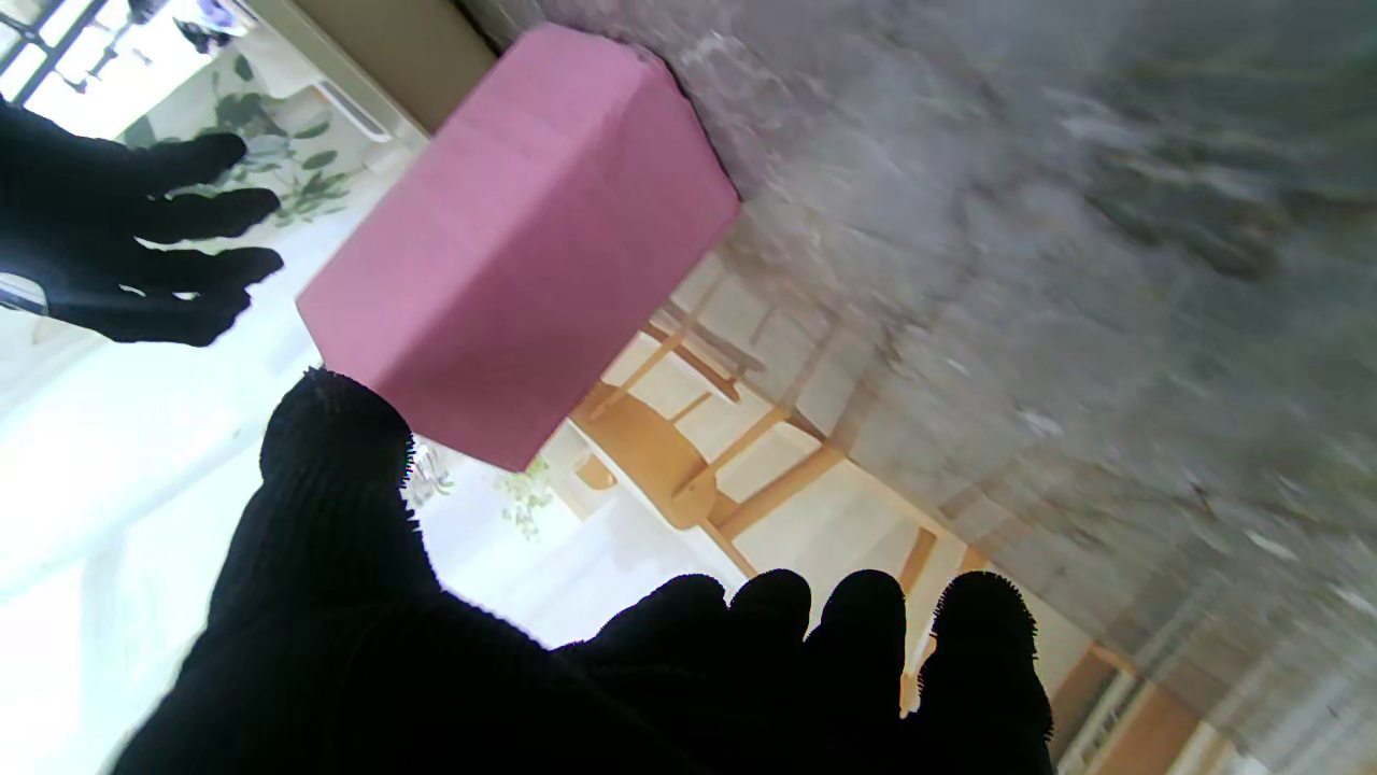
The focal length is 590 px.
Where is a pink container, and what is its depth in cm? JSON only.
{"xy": [495, 283], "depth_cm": 13.4}
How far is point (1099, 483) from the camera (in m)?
0.16
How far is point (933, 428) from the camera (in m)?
0.23
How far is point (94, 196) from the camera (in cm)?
25.3
